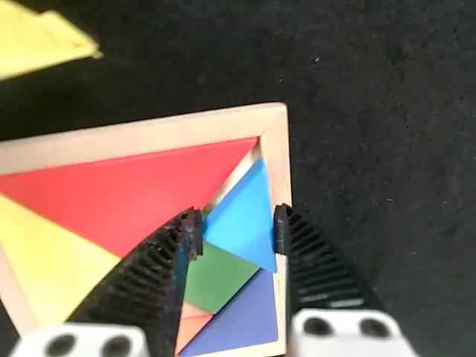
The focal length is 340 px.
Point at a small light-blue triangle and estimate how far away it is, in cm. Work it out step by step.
Position in the image: (246, 211)
Endpoints: (205, 218), (272, 215)
Size in pixels = √((272 - 205)² + (218 - 215)²) = 67 px
True size ≈ 2.5 cm
Depth = focal length × true size / size in pixels = 340 × 2.5 / 67 = 12.7 cm
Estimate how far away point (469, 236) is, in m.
0.170
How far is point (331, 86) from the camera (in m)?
0.131
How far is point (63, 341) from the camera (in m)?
0.073
